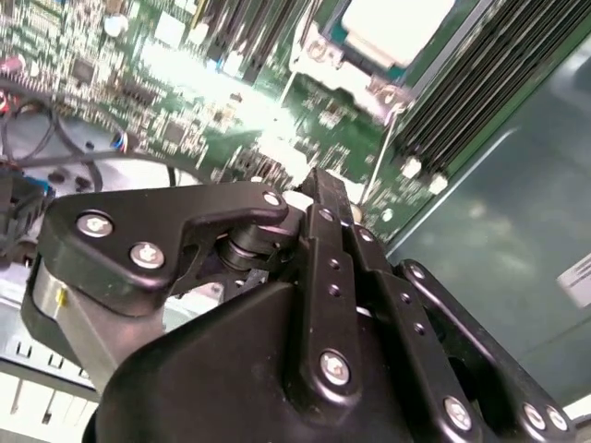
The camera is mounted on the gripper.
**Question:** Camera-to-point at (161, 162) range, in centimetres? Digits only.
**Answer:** 22.9

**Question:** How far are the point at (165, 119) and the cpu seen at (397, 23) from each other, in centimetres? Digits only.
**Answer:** 14.0

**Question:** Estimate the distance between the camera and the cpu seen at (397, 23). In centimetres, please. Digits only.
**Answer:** 18.0

